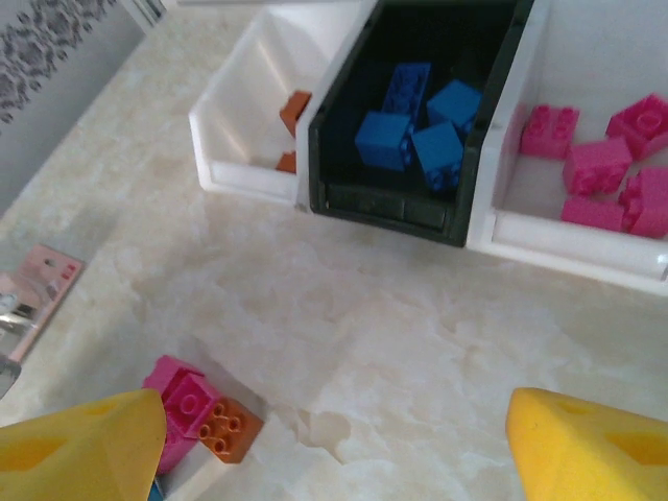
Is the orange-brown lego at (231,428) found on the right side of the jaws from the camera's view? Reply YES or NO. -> NO.
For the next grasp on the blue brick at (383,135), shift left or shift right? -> Right.
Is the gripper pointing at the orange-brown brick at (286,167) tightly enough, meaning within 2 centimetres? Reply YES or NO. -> NO.
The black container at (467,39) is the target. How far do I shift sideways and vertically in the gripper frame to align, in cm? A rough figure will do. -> 11 centimetres to the right, 9 centimetres up.
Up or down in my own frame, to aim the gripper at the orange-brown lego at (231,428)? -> Down.
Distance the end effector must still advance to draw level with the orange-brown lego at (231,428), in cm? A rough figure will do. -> 13 centimetres.
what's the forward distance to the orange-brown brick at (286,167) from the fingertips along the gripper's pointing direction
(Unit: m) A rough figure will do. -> 0.27 metres.
